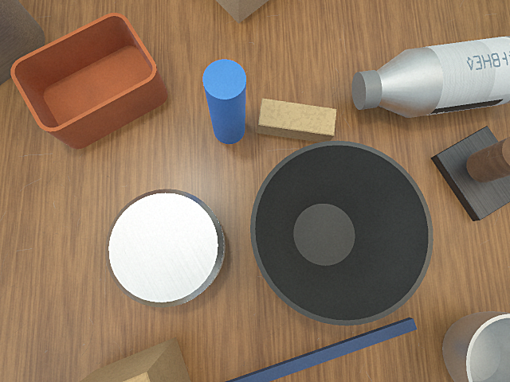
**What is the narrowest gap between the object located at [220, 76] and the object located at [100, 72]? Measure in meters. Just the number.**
0.048

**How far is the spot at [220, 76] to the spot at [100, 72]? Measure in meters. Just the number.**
0.147

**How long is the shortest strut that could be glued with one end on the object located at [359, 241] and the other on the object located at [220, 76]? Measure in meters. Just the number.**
0.045

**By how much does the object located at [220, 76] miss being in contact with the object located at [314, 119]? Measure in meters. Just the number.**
0.011

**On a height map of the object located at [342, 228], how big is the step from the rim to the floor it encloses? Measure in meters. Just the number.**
0.053

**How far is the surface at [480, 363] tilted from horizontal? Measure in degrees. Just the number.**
0

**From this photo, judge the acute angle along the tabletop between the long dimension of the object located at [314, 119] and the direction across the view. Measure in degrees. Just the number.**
8

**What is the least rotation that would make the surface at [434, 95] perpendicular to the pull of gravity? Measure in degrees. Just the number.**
47

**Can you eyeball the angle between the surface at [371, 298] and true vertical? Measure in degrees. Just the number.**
30

